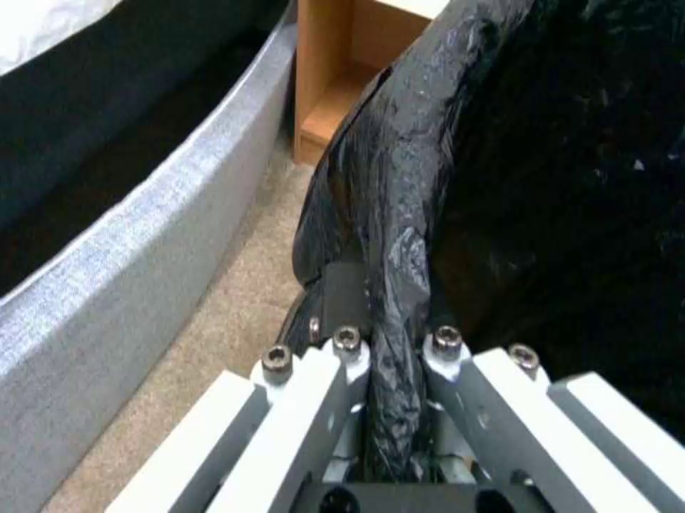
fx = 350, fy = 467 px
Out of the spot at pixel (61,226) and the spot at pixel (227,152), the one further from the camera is the spot at pixel (227,152).
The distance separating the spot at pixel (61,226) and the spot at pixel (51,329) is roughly 67 mm.
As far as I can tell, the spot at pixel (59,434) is 346 mm from the camera.
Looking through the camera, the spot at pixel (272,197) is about 681 mm away.
